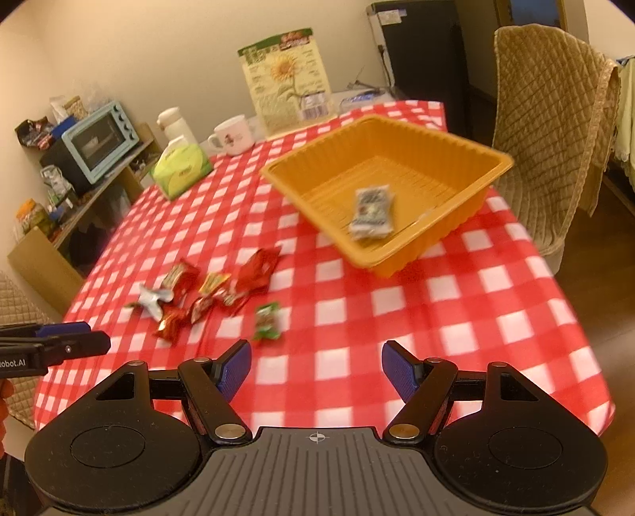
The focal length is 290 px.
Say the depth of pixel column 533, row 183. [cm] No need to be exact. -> 68
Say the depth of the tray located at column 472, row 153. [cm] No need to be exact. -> 29
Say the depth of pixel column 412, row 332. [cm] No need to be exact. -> 24
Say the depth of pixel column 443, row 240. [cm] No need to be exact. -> 30
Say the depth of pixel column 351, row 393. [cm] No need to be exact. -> 23
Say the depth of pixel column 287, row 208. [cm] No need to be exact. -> 43
